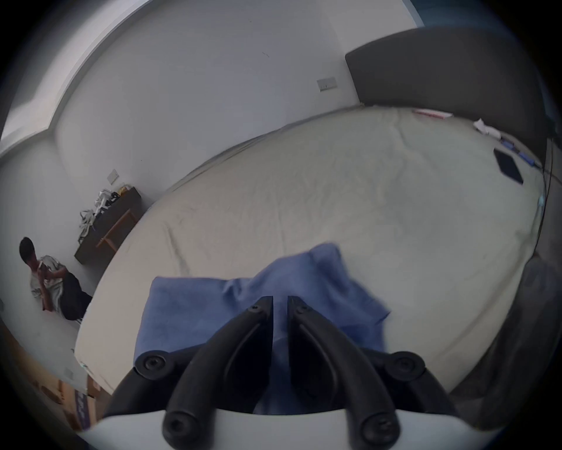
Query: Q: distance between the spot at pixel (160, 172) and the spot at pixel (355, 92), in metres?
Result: approximately 1.878 m
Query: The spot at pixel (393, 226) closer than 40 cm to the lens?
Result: yes
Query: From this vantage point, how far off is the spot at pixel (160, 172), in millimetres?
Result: approximately 1191 mm
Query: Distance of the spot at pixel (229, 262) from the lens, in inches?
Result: approximately 9.3 in
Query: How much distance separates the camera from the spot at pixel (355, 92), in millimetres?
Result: approximately 1056 mm
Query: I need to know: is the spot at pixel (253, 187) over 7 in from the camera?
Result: yes
